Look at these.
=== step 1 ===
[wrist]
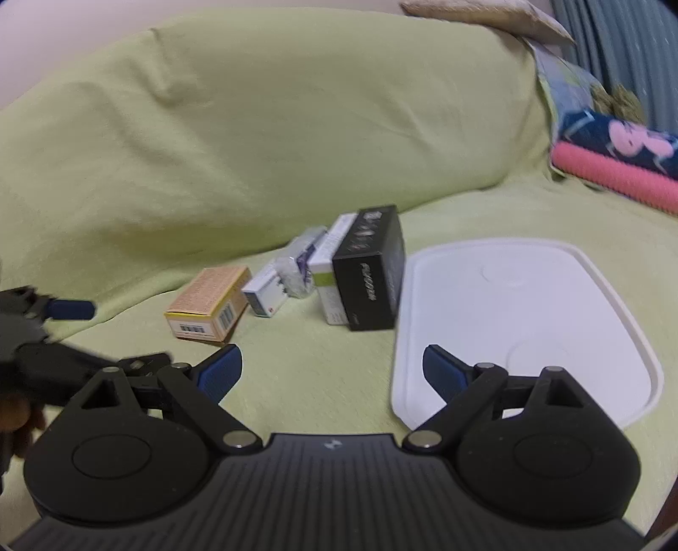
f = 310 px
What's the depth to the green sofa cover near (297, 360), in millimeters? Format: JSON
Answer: {"answer_mm": 282}
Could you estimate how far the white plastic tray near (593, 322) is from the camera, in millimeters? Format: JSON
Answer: {"answer_mm": 211}
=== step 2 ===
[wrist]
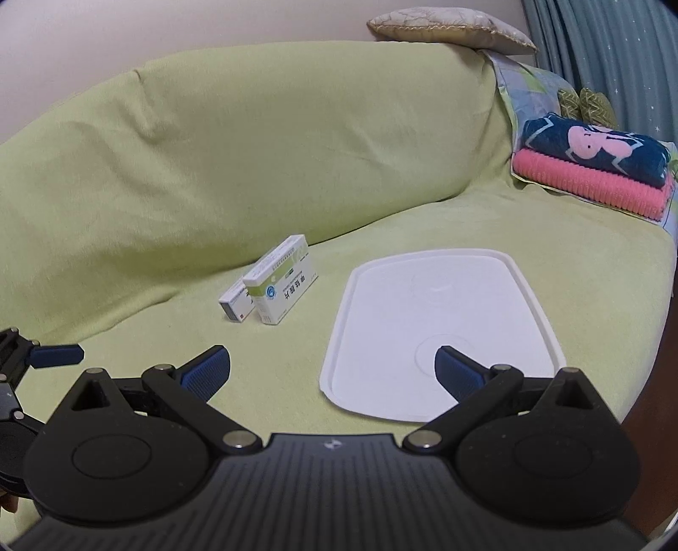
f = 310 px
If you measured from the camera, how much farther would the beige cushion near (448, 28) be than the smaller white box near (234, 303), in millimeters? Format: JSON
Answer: {"answer_mm": 206}
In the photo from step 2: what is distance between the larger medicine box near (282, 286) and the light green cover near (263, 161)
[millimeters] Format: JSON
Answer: {"answer_mm": 270}
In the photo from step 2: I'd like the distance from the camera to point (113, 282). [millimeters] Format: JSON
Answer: {"answer_mm": 484}
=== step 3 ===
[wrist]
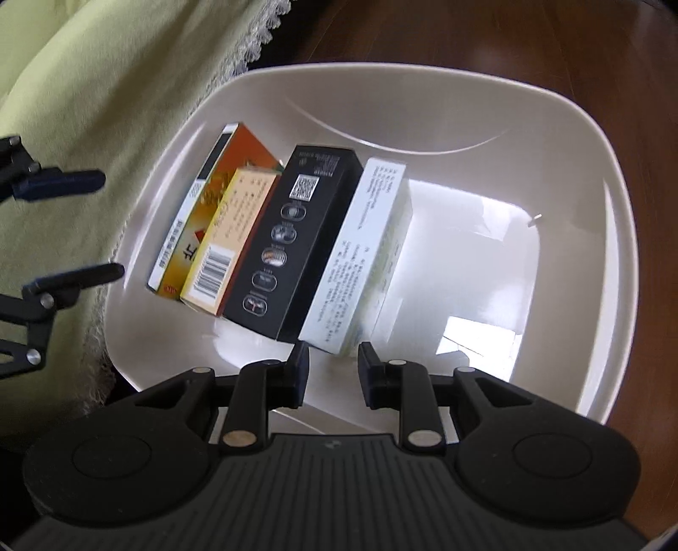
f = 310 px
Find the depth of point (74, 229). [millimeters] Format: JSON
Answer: {"answer_mm": 317}
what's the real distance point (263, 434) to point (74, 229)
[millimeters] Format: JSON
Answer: {"answer_mm": 428}
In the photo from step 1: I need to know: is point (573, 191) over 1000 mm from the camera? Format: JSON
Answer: {"answer": false}
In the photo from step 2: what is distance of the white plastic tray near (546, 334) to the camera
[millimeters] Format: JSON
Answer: {"answer_mm": 255}
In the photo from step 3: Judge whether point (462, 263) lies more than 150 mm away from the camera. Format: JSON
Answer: {"answer": true}
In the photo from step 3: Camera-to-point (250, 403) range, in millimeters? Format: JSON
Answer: {"answer_mm": 69}
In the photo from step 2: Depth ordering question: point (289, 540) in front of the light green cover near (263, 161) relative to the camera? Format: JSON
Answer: {"answer": true}
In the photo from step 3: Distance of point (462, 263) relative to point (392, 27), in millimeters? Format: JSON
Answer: {"answer_mm": 715}
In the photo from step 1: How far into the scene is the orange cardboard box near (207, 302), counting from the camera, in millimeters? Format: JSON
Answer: {"answer_mm": 339}
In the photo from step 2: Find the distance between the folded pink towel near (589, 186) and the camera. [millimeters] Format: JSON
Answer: {"answer_mm": 608}
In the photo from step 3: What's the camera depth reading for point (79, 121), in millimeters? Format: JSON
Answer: {"answer_mm": 273}
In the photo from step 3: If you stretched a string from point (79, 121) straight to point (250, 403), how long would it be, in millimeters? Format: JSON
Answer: {"answer_mm": 427}
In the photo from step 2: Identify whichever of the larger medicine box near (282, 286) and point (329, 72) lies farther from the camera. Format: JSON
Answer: {"answer": "point (329, 72)"}
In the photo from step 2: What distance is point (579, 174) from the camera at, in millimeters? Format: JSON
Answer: {"answer_mm": 631}
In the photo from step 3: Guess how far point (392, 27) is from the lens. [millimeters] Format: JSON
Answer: {"answer_mm": 609}
